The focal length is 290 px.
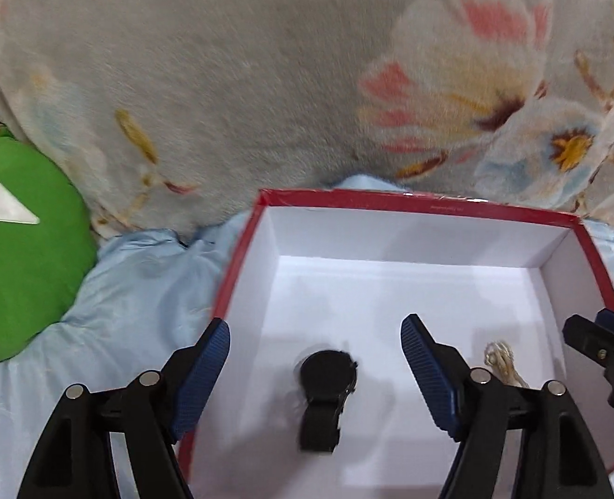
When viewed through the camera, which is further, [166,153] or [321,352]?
[166,153]

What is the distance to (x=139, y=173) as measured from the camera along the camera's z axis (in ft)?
0.91

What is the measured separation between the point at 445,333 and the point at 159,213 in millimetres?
351

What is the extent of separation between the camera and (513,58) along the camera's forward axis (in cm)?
15.4

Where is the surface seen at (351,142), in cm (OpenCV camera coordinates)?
(4.2, -10.0, 25.4)

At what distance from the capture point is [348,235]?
10.54 inches

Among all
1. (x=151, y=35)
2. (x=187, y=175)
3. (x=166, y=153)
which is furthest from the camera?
(x=187, y=175)

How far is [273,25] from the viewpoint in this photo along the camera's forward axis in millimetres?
164

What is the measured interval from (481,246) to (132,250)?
0.42 m

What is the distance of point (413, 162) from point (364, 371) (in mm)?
203

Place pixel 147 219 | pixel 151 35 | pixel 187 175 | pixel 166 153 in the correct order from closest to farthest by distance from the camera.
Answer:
pixel 151 35
pixel 166 153
pixel 187 175
pixel 147 219

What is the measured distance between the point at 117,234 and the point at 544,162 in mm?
570

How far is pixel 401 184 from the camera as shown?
29.2cm

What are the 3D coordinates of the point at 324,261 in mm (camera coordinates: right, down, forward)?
(18, 12, 298)

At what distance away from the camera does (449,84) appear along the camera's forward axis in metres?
0.19

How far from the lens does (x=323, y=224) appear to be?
26.1 centimetres

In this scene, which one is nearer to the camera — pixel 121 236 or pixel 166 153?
pixel 166 153

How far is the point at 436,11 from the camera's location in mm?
139

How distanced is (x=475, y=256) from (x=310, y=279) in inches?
6.86

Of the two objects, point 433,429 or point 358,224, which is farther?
point 358,224

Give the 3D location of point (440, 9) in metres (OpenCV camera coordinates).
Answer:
(0.096, -0.174, 0.137)

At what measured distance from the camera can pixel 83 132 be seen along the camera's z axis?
225mm

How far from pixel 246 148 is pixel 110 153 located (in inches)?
6.29
